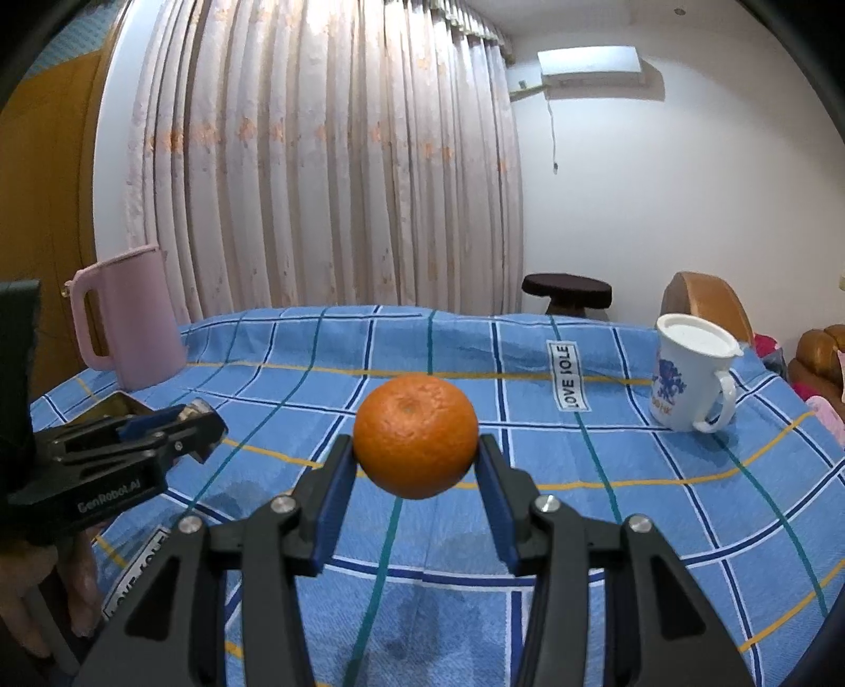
Compared with the left side of the image, does the right side show less or more of the pink jug? Less
If the brown-yellow round fruit near (415, 435) got shoved away from the pink jug, would it move to the right from the camera's view? Yes
Is the claim 'the brown-yellow round fruit near (415, 435) is nearer the camera than the pink jug' false? No
If the camera fired its flash, would the brown-yellow round fruit near (415, 435) catch less of that light than the pink jug? No
